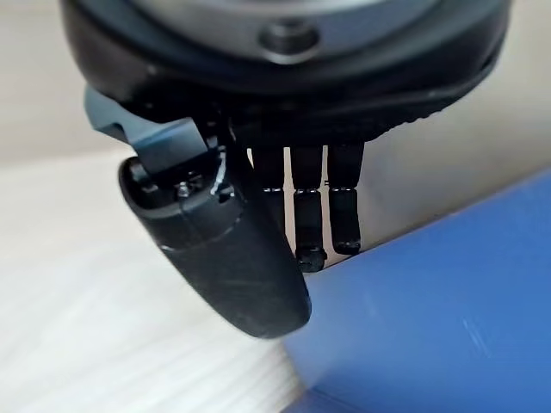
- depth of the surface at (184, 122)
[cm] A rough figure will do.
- I'd say 5 cm.
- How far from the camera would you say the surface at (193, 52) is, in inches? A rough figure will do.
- Around 2 in.
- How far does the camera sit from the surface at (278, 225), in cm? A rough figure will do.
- About 8 cm.
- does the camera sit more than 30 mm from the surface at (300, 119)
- yes
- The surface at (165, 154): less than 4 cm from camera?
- no
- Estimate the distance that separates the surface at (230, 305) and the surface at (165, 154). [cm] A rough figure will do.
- They're about 5 cm apart.
